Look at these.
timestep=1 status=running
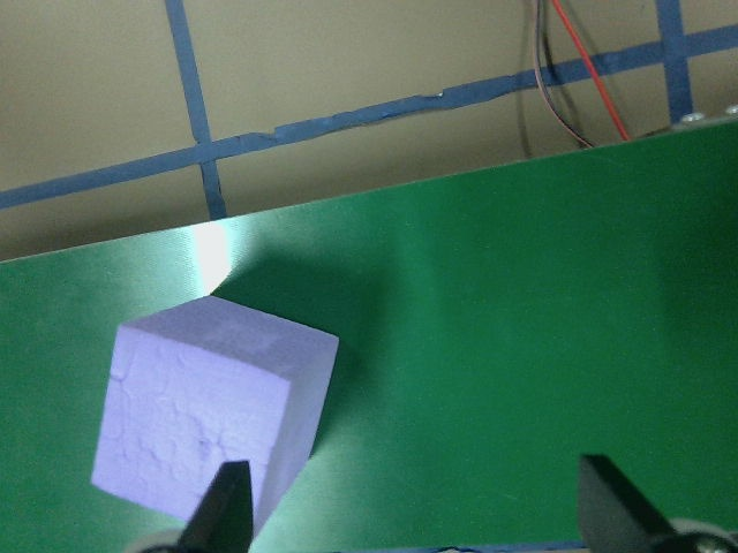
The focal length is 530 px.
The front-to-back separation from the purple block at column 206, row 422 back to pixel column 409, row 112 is 8.9 cm.
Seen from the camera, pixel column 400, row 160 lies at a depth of 27.1 cm.
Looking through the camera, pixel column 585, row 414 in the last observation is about 20.3 cm away.
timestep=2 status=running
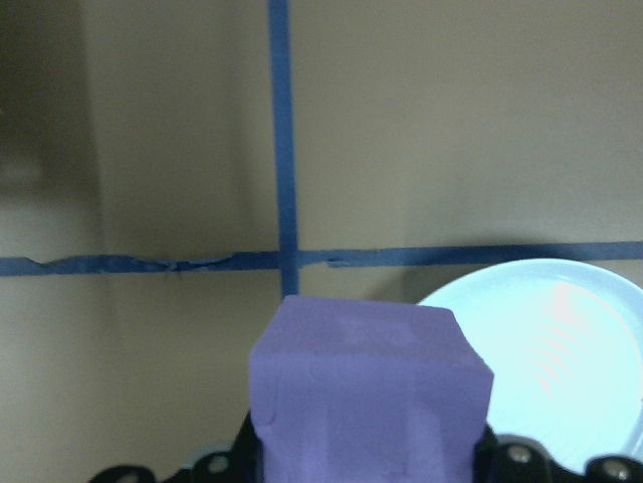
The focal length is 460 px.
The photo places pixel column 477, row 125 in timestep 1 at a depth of 26.2 cm.
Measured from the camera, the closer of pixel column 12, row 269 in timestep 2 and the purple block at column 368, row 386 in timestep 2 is the purple block at column 368, row 386 in timestep 2.
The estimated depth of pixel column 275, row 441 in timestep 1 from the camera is 17.5 cm.
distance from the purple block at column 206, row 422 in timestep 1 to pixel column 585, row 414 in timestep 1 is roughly 13.8 cm
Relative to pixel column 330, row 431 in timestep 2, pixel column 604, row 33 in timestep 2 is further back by 9.8 cm.
